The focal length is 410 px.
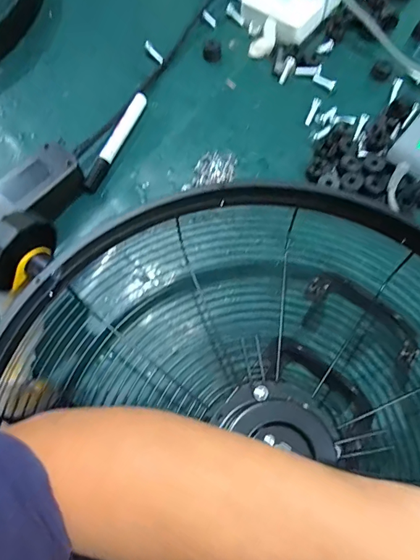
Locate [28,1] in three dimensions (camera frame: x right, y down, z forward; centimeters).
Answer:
(-25.2, -38.7, 56.8)

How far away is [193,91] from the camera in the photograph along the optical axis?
0.525m

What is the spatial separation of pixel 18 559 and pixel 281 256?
0.312 metres

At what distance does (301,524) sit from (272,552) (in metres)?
0.022

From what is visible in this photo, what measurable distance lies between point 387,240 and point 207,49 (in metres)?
0.351

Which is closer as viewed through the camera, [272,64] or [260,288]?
[260,288]

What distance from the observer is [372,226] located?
374mm

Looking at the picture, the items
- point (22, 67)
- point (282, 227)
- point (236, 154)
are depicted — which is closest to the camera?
point (282, 227)

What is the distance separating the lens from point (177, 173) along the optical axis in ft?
1.614

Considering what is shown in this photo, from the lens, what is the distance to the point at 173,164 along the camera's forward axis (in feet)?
1.624

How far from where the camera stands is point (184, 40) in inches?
21.83

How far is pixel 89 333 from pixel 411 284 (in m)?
0.320

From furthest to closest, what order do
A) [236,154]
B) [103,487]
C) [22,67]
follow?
[22,67], [236,154], [103,487]

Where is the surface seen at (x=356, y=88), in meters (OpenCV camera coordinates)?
(0.190, -0.249, 0.530)

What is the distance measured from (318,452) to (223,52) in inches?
19.76

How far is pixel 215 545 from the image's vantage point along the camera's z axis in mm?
224

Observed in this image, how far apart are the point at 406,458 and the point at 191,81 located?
1.635 ft

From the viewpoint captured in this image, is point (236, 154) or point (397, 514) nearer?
point (397, 514)

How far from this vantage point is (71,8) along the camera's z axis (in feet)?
1.872

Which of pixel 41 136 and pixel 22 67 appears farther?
pixel 22 67

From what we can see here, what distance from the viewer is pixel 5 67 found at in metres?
0.559

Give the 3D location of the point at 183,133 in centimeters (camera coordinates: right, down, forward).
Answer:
(-3.3, -18.2, 50.8)

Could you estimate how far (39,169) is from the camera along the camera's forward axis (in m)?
0.442
